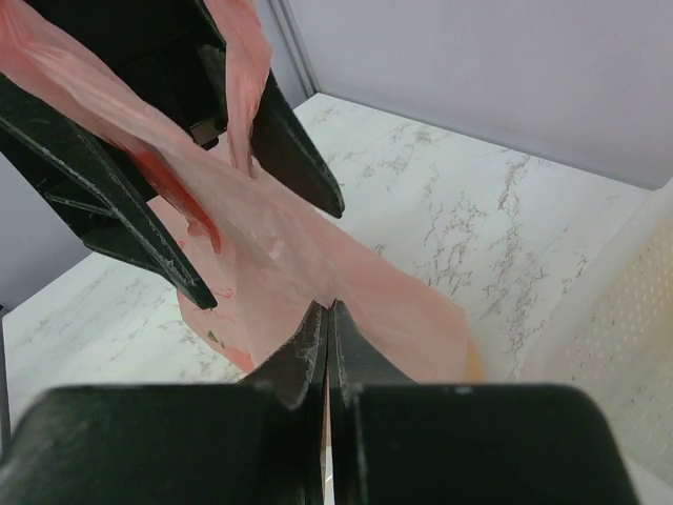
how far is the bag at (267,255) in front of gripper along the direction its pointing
1.3 centimeters
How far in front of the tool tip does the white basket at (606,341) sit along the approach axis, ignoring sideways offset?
5.7 centimeters
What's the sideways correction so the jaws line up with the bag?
2.2 centimeters to the left
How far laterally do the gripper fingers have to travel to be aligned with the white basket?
19.4 centimeters to the right
